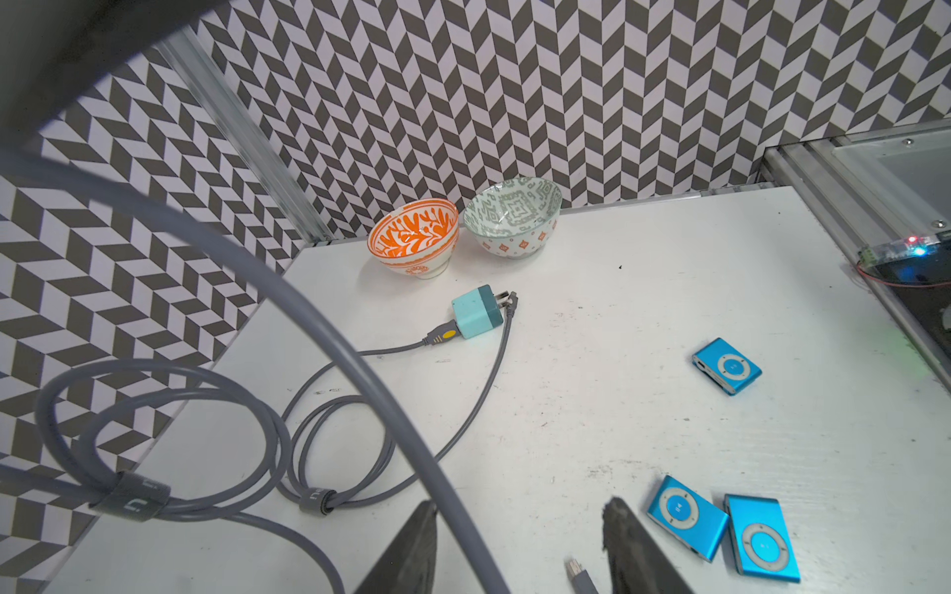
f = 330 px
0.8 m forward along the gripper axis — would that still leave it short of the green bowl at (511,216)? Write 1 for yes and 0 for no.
0
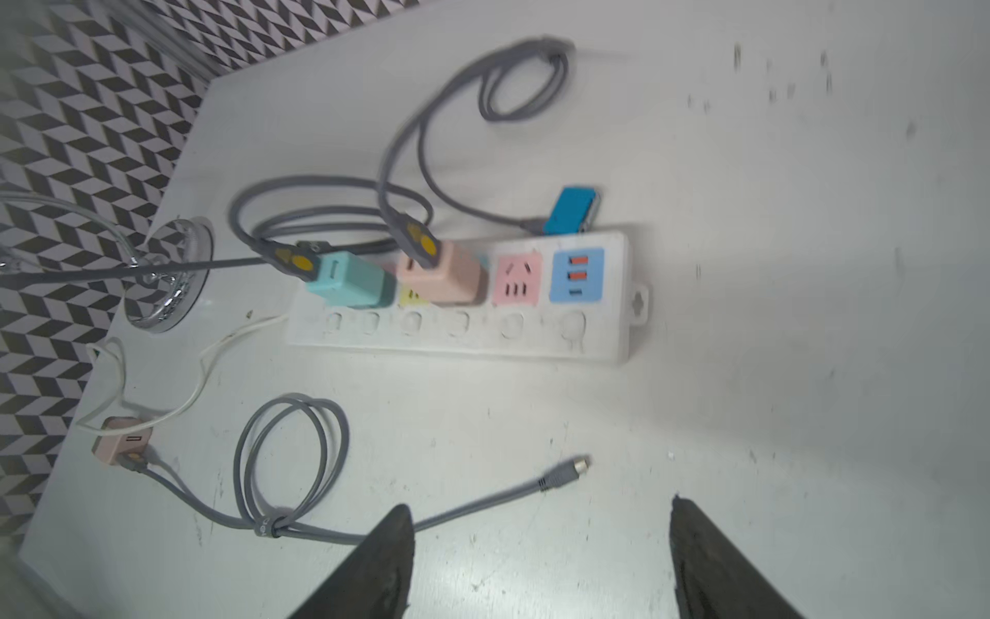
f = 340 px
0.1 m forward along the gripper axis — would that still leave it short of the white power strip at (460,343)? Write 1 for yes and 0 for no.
1
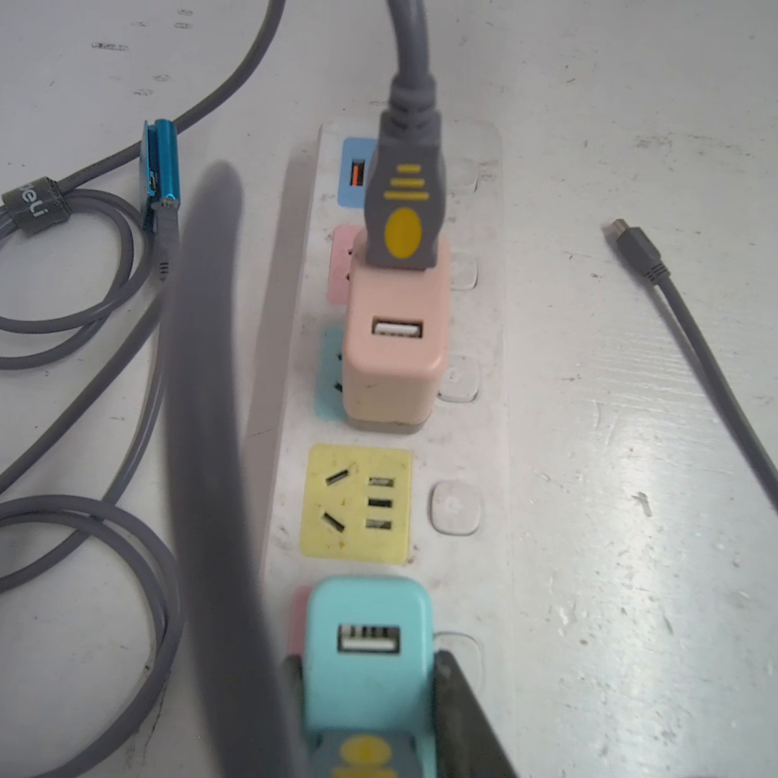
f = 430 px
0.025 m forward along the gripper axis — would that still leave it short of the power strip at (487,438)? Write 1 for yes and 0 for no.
1
